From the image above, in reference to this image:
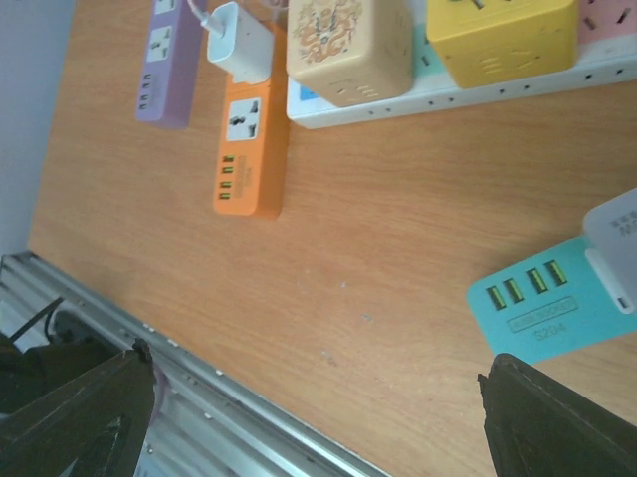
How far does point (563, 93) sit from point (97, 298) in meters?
0.507

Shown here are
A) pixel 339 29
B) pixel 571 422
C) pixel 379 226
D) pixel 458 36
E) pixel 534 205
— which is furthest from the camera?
pixel 379 226

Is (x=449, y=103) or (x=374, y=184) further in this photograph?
(x=374, y=184)

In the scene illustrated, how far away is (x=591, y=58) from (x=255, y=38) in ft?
0.700

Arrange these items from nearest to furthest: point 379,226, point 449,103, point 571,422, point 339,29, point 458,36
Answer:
point 571,422 → point 458,36 → point 339,29 → point 449,103 → point 379,226

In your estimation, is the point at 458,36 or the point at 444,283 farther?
the point at 444,283

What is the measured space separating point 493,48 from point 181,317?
0.341 metres

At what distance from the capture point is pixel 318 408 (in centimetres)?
29.5

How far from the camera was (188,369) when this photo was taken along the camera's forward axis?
0.381m

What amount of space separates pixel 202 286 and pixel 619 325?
31.5 cm

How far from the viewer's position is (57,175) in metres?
0.551

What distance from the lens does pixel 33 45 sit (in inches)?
22.68

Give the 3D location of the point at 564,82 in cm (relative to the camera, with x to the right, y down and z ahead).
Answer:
(13.6, -8.4, 21.2)

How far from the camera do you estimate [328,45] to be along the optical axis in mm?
207

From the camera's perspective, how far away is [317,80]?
22.3 centimetres

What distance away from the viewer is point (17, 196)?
23.74 inches

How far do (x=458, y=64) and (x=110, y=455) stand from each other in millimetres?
210

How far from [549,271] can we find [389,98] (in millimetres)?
137

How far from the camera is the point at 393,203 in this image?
27.5cm

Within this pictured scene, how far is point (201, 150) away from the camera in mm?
389

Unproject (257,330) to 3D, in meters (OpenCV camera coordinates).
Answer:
(-0.050, 0.081, 0.333)

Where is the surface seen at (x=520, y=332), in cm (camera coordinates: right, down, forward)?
(10.5, 5.0, 20.0)

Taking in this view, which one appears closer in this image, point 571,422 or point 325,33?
point 571,422
